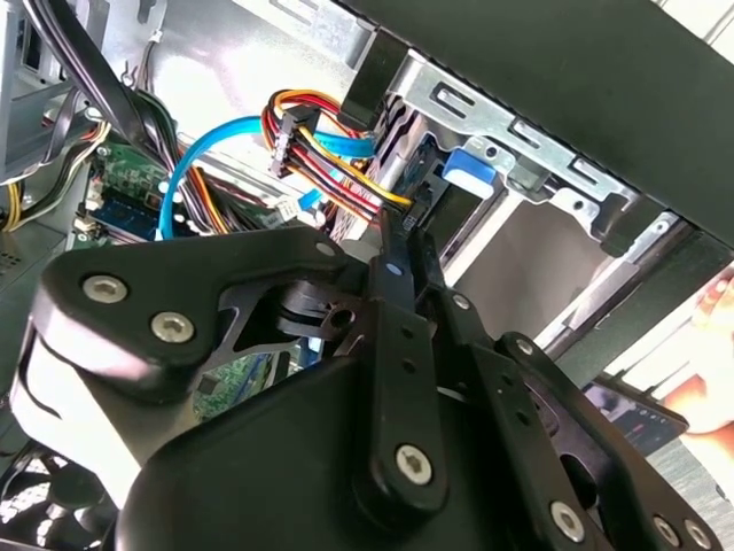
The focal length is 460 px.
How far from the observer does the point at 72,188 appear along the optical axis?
31.5 cm

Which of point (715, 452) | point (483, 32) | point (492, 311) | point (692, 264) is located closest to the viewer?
point (483, 32)

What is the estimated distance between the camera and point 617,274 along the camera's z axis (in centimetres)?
15.4

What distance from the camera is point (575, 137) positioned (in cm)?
12.4

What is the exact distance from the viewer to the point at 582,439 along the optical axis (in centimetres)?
9.7

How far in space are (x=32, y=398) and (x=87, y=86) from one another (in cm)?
13.4

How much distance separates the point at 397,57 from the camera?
0.117 meters

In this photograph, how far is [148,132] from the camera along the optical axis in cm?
22.1

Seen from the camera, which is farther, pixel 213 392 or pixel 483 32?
pixel 213 392

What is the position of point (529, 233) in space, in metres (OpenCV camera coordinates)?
(0.090, -0.021, 0.248)

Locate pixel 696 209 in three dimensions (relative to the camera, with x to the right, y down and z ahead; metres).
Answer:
(0.099, -0.019, 0.134)

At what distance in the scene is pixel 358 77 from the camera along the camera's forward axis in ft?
0.396

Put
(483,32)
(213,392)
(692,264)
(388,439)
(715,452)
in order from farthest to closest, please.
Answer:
(715,452)
(213,392)
(692,264)
(483,32)
(388,439)

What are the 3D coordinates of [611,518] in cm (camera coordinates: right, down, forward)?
(4.6, 4.6, 8.3)

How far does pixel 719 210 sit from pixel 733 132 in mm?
23

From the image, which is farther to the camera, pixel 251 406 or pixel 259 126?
pixel 259 126

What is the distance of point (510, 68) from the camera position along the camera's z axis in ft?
0.376

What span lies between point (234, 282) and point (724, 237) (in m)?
0.145

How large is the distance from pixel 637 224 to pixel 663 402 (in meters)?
0.384

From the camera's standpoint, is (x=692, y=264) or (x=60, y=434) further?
(x=692, y=264)

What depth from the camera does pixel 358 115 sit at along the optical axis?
126mm

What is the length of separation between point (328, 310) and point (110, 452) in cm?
5.7

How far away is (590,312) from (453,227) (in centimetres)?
5.7
